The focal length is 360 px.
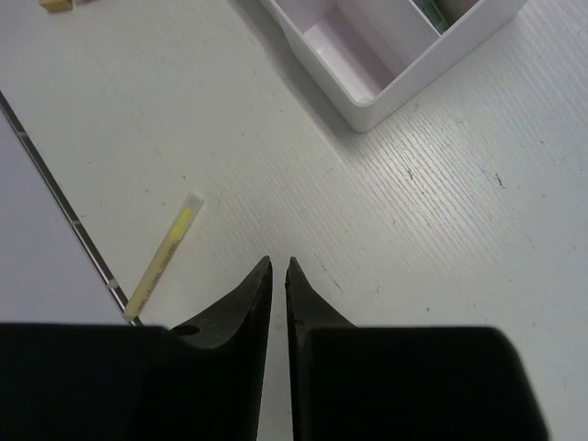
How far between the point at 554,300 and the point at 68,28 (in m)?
0.444

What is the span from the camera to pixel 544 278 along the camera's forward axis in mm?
249

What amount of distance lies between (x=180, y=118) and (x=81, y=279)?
164 millimetres

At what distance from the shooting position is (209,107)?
289mm

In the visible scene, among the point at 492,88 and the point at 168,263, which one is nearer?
the point at 492,88

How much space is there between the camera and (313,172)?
27.5cm

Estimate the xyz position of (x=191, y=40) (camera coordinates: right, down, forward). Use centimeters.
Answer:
(-8.4, -15.1, 29.1)

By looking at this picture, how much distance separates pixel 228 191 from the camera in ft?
0.942

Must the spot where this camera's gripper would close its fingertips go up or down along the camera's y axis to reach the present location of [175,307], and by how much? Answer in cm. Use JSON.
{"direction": "down", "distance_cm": 5.0}

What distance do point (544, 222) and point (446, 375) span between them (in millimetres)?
271

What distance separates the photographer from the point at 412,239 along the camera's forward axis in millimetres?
264

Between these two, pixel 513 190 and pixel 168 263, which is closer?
pixel 513 190

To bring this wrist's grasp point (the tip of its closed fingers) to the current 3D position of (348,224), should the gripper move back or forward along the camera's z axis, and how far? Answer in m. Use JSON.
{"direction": "forward", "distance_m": 0.122}

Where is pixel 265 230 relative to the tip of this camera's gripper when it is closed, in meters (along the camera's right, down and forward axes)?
(-0.016, -0.013, 0.133)

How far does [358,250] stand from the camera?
0.270m

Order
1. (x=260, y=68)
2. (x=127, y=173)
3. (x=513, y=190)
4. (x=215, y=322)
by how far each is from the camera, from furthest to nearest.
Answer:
1. (x=127, y=173)
2. (x=260, y=68)
3. (x=513, y=190)
4. (x=215, y=322)

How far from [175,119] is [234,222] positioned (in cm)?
9.8

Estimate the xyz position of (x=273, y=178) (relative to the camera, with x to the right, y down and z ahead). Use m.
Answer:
(-0.016, -0.037, 0.281)

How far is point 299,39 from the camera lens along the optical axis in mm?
211

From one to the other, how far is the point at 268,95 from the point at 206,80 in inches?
2.13

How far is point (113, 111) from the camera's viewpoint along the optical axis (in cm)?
30.4

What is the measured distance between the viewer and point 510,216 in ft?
0.827

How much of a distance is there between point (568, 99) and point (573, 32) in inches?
1.78

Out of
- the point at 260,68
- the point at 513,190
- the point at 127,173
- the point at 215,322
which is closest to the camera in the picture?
the point at 215,322

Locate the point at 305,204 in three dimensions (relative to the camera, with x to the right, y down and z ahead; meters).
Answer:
(0.009, -0.017, 0.277)

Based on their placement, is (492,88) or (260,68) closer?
(492,88)

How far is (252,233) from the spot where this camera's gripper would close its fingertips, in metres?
0.138
